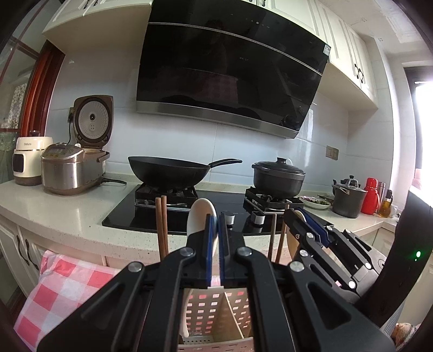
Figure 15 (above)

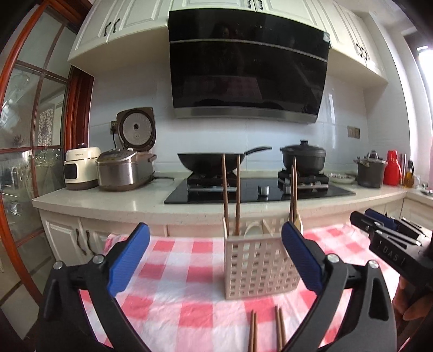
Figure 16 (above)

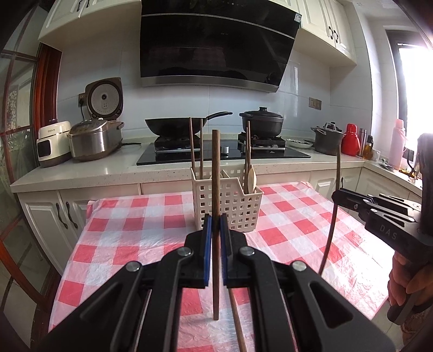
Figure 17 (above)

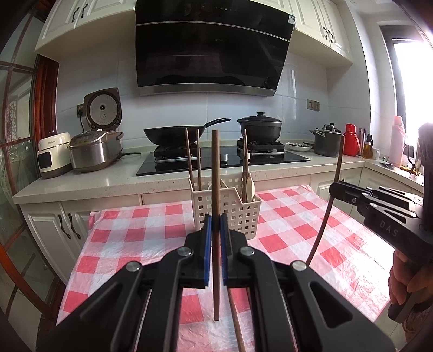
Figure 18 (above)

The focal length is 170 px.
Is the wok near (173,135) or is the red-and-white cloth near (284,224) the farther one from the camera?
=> the wok
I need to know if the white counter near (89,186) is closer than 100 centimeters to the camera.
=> yes
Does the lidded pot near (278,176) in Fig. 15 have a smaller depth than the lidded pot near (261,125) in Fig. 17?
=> yes
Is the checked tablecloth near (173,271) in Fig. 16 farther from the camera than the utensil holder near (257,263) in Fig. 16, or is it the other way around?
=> the checked tablecloth
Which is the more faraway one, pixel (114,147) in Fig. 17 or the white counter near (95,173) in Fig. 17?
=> pixel (114,147) in Fig. 17
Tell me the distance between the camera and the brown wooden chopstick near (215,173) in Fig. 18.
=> 12.1 centimeters
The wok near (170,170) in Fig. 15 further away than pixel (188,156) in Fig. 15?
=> no
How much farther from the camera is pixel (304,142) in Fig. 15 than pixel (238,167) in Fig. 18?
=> 39.8 centimeters
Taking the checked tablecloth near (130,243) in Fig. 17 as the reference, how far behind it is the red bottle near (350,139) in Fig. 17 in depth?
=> 57.8 centimeters
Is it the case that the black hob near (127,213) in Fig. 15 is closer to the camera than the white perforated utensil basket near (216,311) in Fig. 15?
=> no
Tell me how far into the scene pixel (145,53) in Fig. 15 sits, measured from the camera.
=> 52.1 centimeters
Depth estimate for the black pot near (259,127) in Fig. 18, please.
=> 78.4 centimeters
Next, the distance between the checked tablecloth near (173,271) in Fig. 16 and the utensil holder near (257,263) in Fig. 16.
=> 20.6 centimeters
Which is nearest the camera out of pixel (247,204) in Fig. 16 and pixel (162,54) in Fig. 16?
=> pixel (247,204) in Fig. 16
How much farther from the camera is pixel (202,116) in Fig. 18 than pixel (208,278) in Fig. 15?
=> 98.7 centimeters
